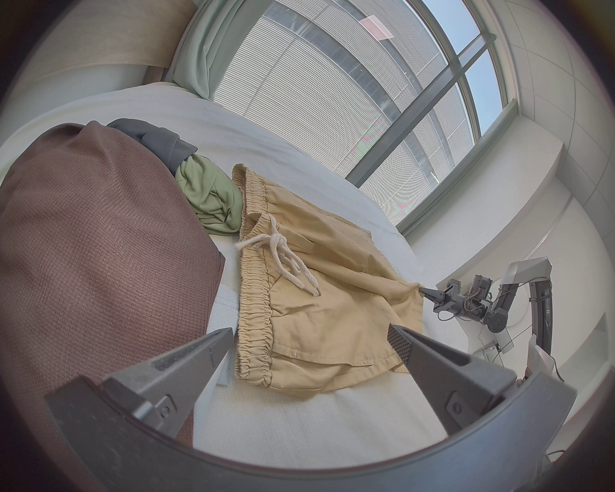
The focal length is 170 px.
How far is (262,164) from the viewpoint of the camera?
41.1 cm

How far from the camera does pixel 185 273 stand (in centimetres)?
11.7

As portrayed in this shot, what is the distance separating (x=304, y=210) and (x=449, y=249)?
6.809 ft

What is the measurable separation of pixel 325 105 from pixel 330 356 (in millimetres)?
1367

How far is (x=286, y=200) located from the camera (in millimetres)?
231

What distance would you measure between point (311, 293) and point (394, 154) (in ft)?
5.24

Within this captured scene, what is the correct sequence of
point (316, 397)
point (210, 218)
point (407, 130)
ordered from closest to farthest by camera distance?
point (316, 397) → point (210, 218) → point (407, 130)

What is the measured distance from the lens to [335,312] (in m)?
0.20

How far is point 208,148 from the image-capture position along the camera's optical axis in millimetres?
295

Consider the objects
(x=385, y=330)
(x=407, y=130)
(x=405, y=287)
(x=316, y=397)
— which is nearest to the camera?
(x=316, y=397)

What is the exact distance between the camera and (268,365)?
0.12 meters

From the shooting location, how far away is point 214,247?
166mm

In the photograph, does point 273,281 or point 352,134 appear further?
point 352,134

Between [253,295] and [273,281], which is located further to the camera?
[273,281]

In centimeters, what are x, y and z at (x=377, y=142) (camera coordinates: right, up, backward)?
(62.8, 92.3, -125.8)

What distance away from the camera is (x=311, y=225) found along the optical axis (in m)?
0.24

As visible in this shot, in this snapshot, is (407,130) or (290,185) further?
(407,130)

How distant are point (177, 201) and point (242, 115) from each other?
110.5 centimetres

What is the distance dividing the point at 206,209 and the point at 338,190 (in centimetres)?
70.5

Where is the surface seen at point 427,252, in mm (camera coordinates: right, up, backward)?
(1436, -82, -1718)

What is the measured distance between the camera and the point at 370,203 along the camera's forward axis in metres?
1.24

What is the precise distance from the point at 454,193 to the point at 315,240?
227.0 cm

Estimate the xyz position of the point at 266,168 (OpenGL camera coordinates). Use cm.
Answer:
(-10.8, 20.4, -40.8)
